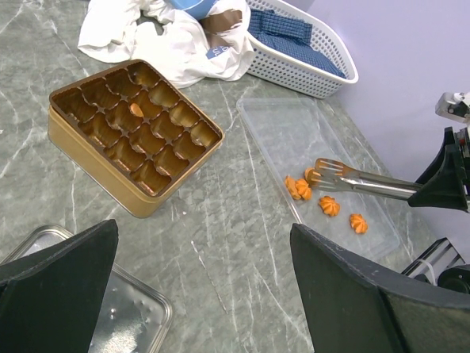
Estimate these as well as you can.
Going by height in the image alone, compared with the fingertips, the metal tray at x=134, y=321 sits lower.
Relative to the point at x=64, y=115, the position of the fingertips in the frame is lower.
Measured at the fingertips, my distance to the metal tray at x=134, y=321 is 25.3 cm.
